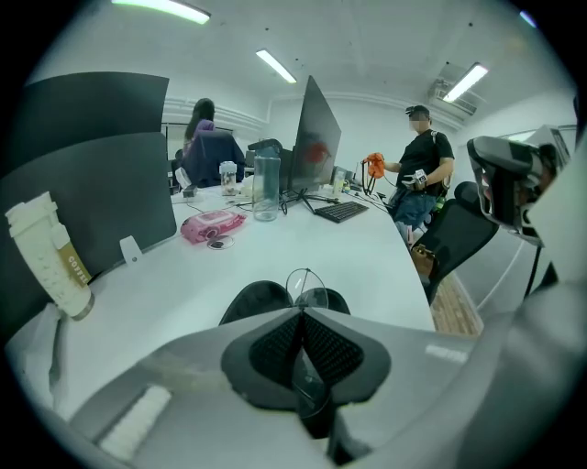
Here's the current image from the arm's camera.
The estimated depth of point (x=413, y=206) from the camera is 77.9 centimetres.
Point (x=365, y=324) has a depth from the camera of 7.2 centimetres.
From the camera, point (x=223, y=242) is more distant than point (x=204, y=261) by 6.5 centimetres.
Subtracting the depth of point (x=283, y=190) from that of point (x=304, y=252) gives -33.3 centimetres.
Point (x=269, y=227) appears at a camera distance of 41.6 centimetres.
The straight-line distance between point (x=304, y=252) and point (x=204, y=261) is 22.0 centimetres.
